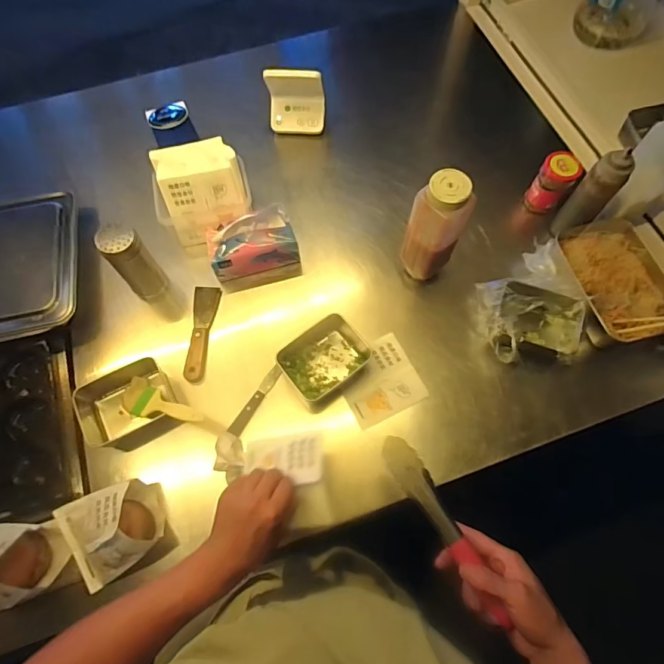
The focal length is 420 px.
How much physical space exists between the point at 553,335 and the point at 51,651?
0.769 metres

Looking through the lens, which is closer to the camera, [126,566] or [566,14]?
[126,566]

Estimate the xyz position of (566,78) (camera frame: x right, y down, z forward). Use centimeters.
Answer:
(58.5, -63.3, 105.2)

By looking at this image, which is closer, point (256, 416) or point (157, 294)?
point (256, 416)

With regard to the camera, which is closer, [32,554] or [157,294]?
[32,554]

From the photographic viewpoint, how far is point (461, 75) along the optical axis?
3.943 feet

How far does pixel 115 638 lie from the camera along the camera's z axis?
41.0 cm

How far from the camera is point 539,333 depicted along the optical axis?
726 millimetres

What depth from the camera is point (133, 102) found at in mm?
813

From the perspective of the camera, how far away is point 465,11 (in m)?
1.103

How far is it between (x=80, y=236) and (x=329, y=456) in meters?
0.595

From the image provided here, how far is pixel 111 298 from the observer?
78.0 cm

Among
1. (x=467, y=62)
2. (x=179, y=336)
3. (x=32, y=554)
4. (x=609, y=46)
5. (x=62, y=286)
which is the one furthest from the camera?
(x=467, y=62)

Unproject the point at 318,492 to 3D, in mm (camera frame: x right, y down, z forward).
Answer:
(-17, 208, 547)

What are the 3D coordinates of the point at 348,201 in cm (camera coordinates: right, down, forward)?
(3.3, -26.0, 84.0)

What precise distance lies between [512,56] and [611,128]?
0.973 feet

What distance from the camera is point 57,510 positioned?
608mm

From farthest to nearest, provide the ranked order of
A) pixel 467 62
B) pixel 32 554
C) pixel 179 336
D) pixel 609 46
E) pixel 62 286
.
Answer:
pixel 467 62, pixel 609 46, pixel 179 336, pixel 62 286, pixel 32 554

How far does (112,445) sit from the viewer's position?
2.145ft

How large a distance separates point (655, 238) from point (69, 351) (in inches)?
42.98

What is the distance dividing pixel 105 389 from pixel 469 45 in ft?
4.043

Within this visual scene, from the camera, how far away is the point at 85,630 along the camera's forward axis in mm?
407

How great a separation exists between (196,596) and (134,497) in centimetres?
22.9
